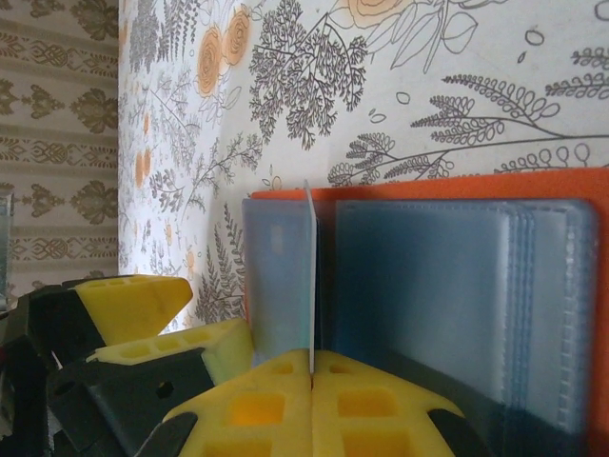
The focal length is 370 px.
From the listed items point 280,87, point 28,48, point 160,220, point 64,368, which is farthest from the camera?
point 28,48

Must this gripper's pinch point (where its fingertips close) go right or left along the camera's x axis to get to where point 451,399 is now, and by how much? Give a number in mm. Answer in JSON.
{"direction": "right", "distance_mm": 30}

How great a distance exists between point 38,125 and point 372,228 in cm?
61.0

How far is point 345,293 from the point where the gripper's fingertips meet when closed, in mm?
25

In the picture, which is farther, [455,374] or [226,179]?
[226,179]

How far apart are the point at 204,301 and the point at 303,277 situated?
0.14 m

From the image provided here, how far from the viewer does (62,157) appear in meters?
0.55

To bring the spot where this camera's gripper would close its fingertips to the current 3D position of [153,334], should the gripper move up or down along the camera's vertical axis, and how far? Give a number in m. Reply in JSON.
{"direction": "down", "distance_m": 0.030}

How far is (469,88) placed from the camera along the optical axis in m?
0.09

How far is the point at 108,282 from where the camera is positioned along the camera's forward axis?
0.722 ft

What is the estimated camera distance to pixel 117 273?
1.958ft

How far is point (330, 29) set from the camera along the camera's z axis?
0.13m

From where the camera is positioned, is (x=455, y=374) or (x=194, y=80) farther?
(x=194, y=80)

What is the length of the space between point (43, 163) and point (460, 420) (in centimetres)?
63.9

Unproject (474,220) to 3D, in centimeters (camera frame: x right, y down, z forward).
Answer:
(3.2, -0.1, 7.1)

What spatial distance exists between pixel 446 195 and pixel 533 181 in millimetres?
20

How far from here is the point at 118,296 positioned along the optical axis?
21.4 cm

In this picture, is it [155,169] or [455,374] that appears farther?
[155,169]

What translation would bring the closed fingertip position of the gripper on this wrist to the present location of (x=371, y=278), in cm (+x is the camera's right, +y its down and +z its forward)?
(1.6, -2.2, 0.6)

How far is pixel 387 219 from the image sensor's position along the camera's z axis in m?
0.09

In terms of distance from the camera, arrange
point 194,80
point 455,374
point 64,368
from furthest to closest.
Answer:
point 194,80 → point 64,368 → point 455,374

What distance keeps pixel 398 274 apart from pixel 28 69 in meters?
0.64

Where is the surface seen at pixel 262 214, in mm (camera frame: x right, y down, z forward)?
(-18, -5, 148)

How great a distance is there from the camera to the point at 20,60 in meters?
0.52

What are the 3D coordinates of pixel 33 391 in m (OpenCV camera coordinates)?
(-0.112, 0.067, 0.151)

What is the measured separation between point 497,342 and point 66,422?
12.4cm

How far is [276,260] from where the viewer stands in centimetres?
14.0
